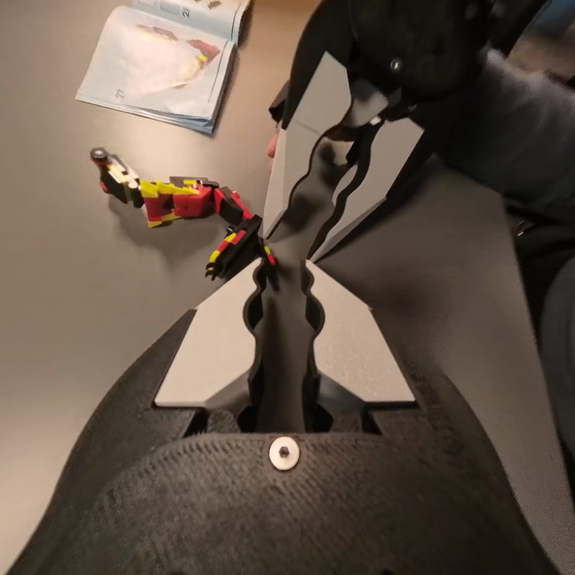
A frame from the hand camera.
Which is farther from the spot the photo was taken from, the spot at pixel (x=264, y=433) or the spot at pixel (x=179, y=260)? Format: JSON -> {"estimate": "spot at pixel (x=179, y=260)"}
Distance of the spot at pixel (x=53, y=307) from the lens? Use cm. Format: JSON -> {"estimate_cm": 13.3}
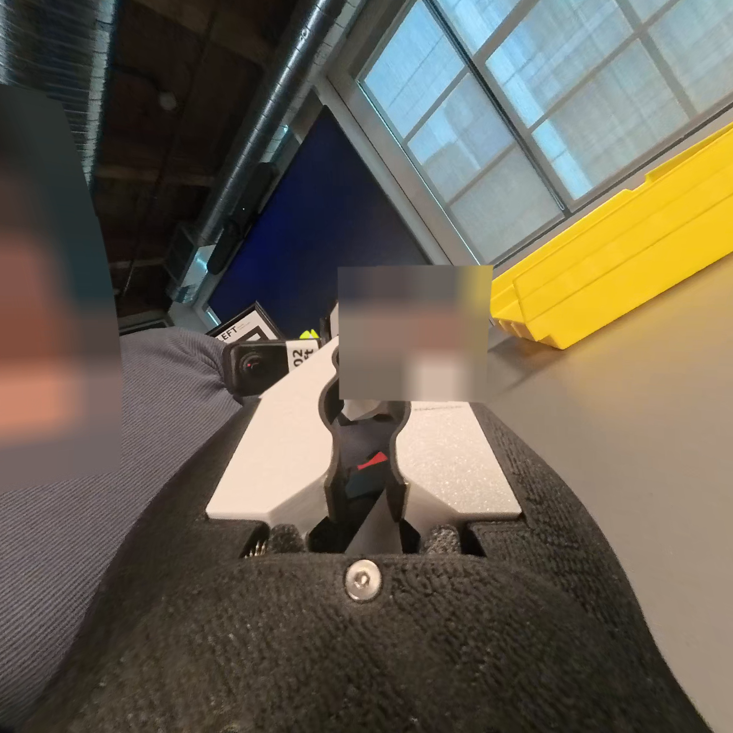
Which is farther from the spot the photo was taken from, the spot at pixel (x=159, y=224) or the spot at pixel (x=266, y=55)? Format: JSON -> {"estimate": "spot at pixel (x=159, y=224)"}
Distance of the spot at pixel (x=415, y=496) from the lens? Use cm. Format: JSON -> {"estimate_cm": 6.9}
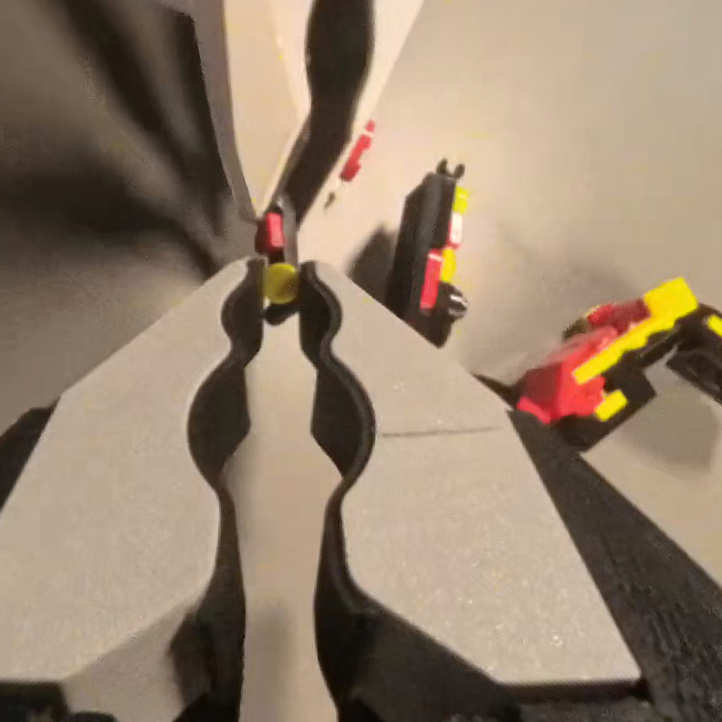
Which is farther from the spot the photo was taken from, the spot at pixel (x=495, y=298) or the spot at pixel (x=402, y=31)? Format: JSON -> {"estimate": "spot at pixel (x=495, y=298)"}
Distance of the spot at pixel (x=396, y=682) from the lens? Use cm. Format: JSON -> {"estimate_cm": 7.2}
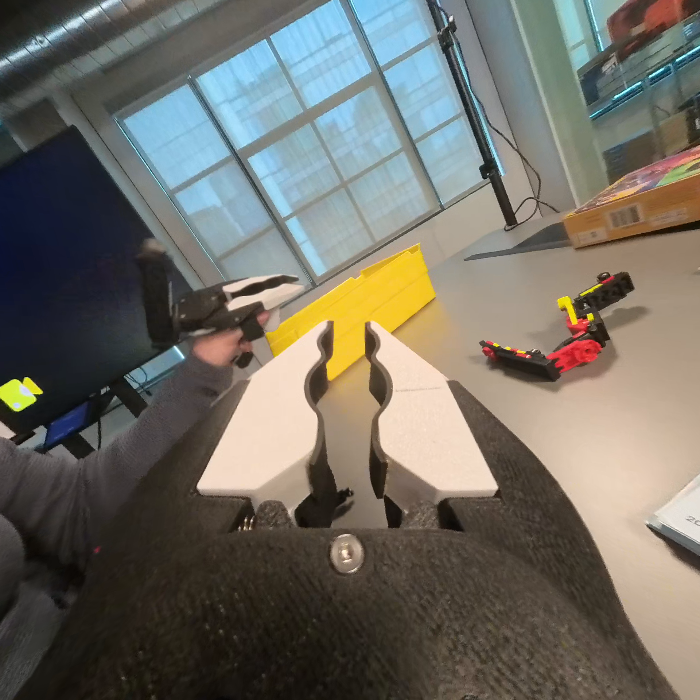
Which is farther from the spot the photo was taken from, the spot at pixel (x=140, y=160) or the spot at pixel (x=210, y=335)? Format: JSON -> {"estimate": "spot at pixel (x=140, y=160)"}
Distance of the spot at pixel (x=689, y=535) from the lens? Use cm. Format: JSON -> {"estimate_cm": 10.0}
